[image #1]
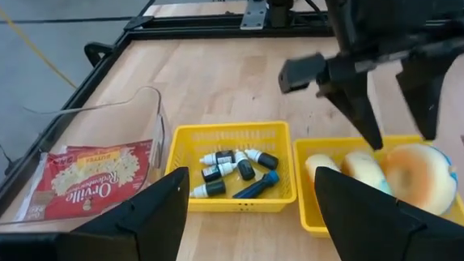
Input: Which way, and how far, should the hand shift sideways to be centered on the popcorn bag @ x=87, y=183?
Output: 19.1 cm left
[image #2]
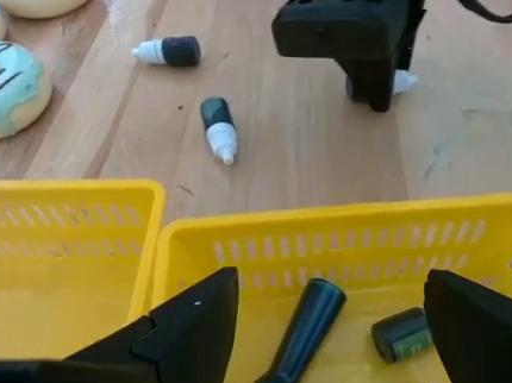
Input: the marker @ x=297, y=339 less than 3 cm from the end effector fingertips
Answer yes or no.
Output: no
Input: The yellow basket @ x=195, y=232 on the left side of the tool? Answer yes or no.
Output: yes
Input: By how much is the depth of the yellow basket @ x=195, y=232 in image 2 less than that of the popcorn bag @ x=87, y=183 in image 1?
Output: 18.8 cm
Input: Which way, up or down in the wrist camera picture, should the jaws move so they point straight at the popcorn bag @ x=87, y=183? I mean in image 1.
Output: down
